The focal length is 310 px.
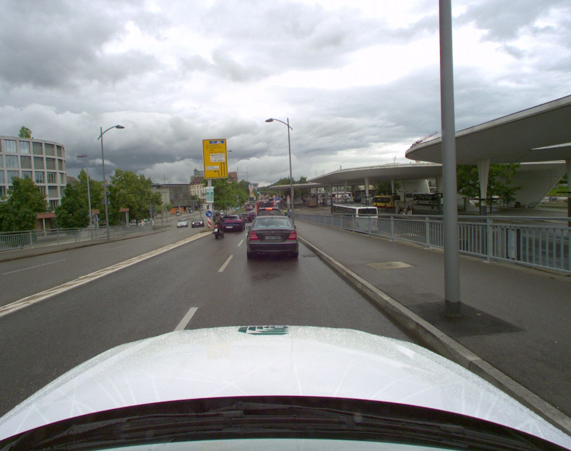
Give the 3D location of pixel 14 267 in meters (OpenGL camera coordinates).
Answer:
(-9.34, -1.44, -9.79)

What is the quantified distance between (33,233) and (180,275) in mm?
15316

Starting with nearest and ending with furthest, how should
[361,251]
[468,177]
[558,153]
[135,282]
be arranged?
[135,282] → [361,251] → [558,153] → [468,177]

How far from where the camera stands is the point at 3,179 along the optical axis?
64.9 m

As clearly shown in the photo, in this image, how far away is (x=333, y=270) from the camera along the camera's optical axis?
8259 mm

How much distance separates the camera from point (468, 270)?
20.7 feet

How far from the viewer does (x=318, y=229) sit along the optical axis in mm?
20570

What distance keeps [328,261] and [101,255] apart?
381 inches

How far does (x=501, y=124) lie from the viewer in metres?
13.3

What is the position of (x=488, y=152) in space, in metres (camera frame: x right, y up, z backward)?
(11.52, 4.17, -18.47)

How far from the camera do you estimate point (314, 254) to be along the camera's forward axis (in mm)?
10865

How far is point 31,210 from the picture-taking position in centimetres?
1670

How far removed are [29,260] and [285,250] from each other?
36.2 ft

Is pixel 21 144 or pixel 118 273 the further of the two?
pixel 21 144

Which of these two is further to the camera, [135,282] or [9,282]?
[9,282]

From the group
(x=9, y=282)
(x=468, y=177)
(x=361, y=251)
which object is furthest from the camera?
(x=468, y=177)

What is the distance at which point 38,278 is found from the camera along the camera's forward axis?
7605 millimetres

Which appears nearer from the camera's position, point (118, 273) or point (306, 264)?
point (118, 273)

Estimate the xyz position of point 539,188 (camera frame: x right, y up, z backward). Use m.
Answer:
(41.88, 6.30, -54.67)

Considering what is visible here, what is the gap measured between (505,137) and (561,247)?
462 inches

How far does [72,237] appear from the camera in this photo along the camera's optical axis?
20.4m

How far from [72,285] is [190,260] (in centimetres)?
361

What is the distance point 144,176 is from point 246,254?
200ft
